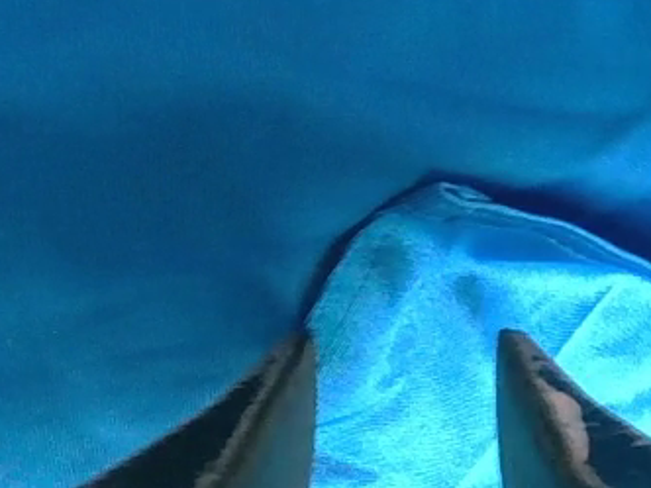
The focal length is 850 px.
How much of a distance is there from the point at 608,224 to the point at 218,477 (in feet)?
0.373

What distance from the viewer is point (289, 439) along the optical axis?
4.39 inches

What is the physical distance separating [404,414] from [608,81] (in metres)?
0.076

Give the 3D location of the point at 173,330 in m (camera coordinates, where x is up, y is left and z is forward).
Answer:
(-0.014, 0.024, 0.139)

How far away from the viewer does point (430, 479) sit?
7.19 inches

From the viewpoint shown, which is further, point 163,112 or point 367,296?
point 367,296

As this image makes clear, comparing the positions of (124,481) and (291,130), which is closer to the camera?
(124,481)

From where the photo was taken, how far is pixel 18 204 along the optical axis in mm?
119

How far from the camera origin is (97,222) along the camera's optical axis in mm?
124

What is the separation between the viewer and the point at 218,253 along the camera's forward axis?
0.135 metres

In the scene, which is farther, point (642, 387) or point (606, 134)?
point (642, 387)

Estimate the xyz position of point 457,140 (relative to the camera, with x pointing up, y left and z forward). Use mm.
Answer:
(18, -23, 145)

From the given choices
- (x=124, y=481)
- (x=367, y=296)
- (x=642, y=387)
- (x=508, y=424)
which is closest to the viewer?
(x=124, y=481)

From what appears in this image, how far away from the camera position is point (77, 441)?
141 mm

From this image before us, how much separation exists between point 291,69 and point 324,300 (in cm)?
4.3

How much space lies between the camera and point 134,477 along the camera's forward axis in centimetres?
8.7

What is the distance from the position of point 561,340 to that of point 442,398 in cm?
3.1

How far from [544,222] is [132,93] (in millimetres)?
81

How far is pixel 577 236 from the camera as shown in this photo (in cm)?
16.3

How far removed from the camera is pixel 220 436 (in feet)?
0.320

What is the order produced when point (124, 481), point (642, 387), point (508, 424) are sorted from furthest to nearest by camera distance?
point (642, 387) > point (508, 424) > point (124, 481)

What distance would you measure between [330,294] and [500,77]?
47 millimetres

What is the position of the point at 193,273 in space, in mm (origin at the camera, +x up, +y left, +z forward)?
(-5, 20, 135)
